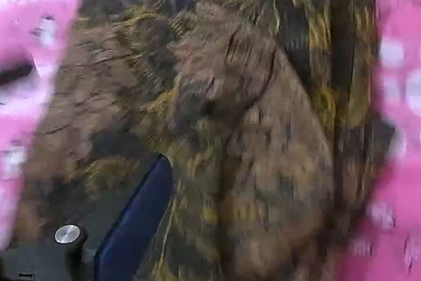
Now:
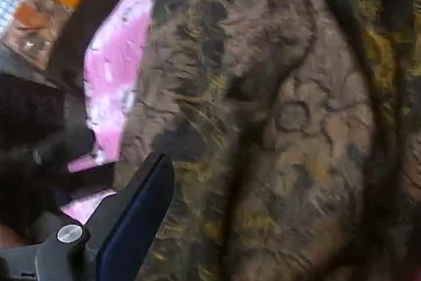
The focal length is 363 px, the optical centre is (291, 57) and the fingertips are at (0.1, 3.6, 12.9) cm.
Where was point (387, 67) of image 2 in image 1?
[330, 115]
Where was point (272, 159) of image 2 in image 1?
[246, 167]
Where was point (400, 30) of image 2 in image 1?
[339, 91]
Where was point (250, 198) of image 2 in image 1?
[233, 194]
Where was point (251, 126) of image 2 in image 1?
[223, 141]
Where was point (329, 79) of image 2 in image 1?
[289, 117]
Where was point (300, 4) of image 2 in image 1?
[266, 54]
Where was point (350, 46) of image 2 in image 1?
[308, 97]
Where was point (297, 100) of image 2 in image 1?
[261, 127]
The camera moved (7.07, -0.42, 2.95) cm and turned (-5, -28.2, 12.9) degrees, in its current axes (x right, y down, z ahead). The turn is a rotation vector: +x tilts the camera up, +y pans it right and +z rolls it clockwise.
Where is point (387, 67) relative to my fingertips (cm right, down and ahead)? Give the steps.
Same point in image 1: (330, 115)
Lens distortion: small
Corrected for the turn = (330, 115) rotated by (5, 28.2, -12.9) degrees = (548, 56)
Shift in x = 548 - 387 = 161 px
Pixels from centre = 548 - 291 = 257 px
Depth = (focal length * move right - pixels from centre * move ahead) / shift = (363 * 7.07 - 257 * 2.95) / 161 = (2566.41 - 758.15) / 161 = 1808.26 / 161 = 11.2 cm
Right of the camera = (x - centre x) * depth / focal length = (387 - 291) * 11.2 / 363 = 3.0 cm
Down from the camera = (y - centre y) * depth / focal length = (67 - 57) * 11.2 / 363 = 0.3 cm
Offset = (right, down, depth) - fingertips = (3.0, 0.3, 11.2) - (0.1, 3.6, 12.9) = (2.9, -3.3, -1.7) cm
Between the fingers? no
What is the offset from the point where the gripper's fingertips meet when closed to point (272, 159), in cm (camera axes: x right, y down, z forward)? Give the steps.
Same point in image 1: (246, 167)
Lens distortion: small
Corrected for the turn = (246, 167) rotated by (5, 28.2, -12.9) degrees = (453, 127)
Shift in x = 453 - 272 = 181 px
Pixels from centre = 453 - 291 = 162 px
Depth = (focal length * move right - pixels from centre * move ahead) / shift = (363 * 7.07 - 162 * 2.95) / 181 = (2566.41 - 477.9) / 181 = 2088.51 / 181 = 11.5 cm
Right of the camera = (x - centre x) * depth / focal length = (272 - 291) * 11.5 / 363 = -0.6 cm
Down from the camera = (y - centre y) * depth / focal length = (159 - 57) * 11.5 / 363 = 3.2 cm
Offset = (right, down, depth) - fingertips = (-0.6, 3.2, 11.5) - (0.1, 3.6, 12.9) = (-0.7, -0.4, -1.4) cm
Between the fingers? yes
